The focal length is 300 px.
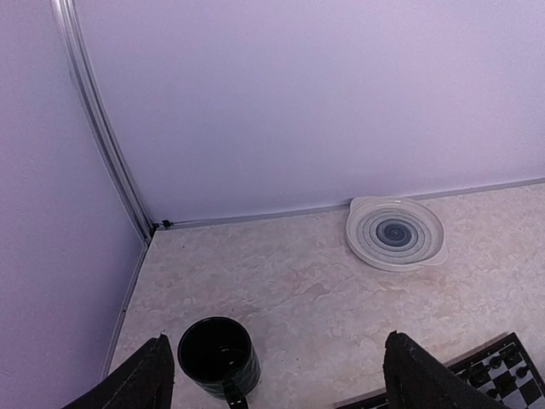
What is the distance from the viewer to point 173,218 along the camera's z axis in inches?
26.39

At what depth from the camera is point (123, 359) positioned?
392 millimetres

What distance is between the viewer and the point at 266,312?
44.2 centimetres

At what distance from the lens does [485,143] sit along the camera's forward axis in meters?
0.559

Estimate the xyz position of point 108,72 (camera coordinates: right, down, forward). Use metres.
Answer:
(-0.304, -0.243, 0.461)

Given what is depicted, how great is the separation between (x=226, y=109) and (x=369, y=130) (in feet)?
0.887

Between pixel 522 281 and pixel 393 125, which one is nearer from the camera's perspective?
pixel 522 281

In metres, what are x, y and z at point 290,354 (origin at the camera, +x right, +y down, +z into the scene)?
(0.024, 0.206, 0.381)

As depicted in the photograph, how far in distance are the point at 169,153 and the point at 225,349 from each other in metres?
0.384

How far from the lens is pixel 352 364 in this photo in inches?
13.94

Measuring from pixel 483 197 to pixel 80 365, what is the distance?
0.856 metres

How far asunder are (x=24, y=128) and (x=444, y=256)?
2.300 ft

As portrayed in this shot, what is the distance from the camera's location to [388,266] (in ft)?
1.512

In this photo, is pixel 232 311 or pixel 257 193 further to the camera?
pixel 257 193

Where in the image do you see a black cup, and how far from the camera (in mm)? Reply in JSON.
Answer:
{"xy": [217, 354], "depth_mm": 372}

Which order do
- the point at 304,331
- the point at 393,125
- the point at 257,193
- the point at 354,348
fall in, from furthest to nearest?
the point at 257,193
the point at 393,125
the point at 304,331
the point at 354,348

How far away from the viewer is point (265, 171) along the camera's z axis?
0.601m

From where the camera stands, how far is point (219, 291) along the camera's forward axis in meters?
0.485
